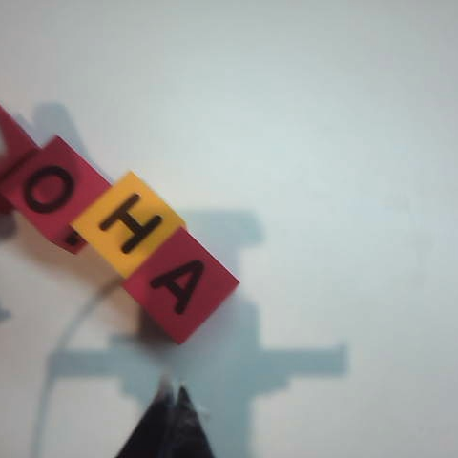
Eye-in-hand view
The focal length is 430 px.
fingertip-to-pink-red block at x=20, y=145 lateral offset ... 11.9 centimetres to the left
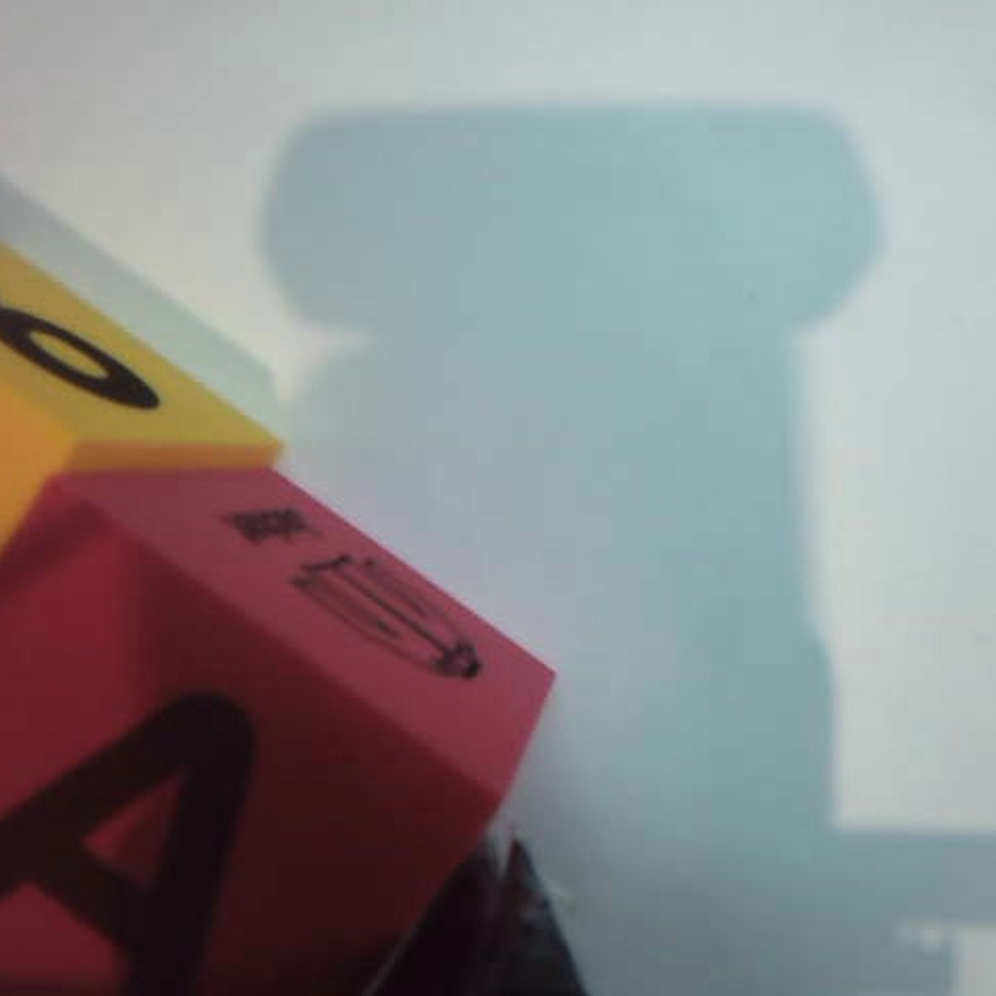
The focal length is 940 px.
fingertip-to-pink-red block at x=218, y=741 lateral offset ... 2.3 centimetres to the left
